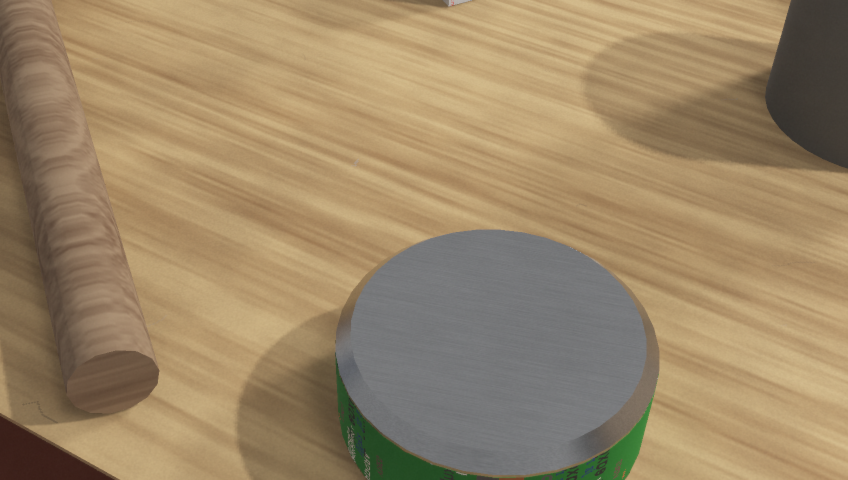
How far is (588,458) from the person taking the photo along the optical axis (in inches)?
10.33

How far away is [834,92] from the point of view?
0.380 metres

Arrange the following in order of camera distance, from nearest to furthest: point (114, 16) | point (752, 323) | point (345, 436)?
point (345, 436)
point (752, 323)
point (114, 16)

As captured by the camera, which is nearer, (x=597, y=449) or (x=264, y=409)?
(x=597, y=449)

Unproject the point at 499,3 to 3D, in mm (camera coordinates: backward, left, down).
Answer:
(-470, -32, -101)

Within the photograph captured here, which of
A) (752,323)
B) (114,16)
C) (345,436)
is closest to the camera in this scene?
(345,436)

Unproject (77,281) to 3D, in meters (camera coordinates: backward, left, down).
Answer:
(-0.309, 0.098, 0.012)

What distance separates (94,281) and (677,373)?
17.0 cm

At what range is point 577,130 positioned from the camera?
1.334ft

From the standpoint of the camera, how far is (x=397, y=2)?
46.9cm

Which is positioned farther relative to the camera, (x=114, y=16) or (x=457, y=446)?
(x=114, y=16)

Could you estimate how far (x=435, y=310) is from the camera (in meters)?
0.291

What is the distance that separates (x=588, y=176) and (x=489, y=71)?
0.234ft

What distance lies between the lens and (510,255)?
0.307m

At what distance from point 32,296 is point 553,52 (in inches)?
8.77

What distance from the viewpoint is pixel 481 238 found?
1.022ft

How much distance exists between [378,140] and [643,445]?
15.5 cm

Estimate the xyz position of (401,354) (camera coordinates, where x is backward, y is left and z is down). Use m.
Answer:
(-0.280, 0.006, 0.029)

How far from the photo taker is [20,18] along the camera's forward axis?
0.407 meters

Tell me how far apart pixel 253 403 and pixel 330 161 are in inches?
4.31

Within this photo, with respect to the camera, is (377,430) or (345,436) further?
(345,436)

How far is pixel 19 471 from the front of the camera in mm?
1078

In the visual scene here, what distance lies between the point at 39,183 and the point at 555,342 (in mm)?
171
